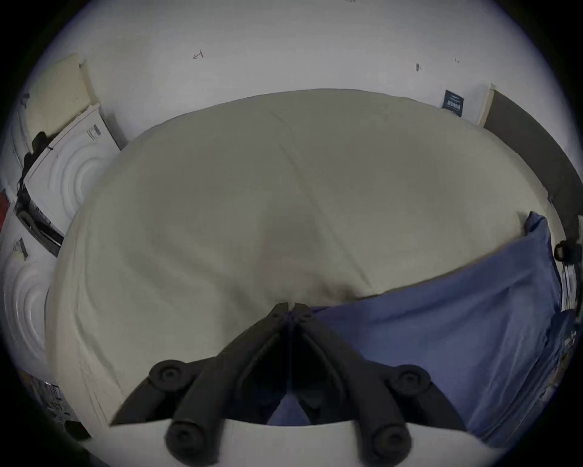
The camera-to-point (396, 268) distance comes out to 11.4 cm.
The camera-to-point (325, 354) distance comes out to 6.1 cm.
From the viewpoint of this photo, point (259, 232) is 14.4 cm away.
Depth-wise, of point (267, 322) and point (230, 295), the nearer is point (267, 322).
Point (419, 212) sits 14.1 cm from the camera.
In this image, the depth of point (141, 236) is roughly 15.8 cm.
